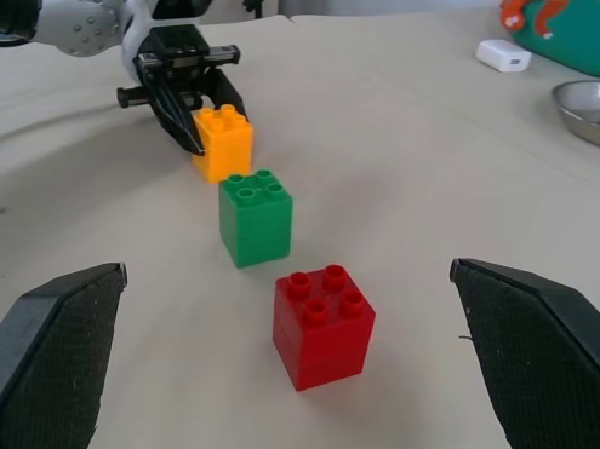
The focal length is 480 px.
Camera distance of the red cube near (324, 326)?
Answer: 18.7cm
Say the depth of pixel (66, 406).
Answer: 6.9cm
Is pixel (192, 97) more distant from the camera than 90cm?
Answer: No
i need the depth for pixel (230, 91)
Answer: 36.8cm
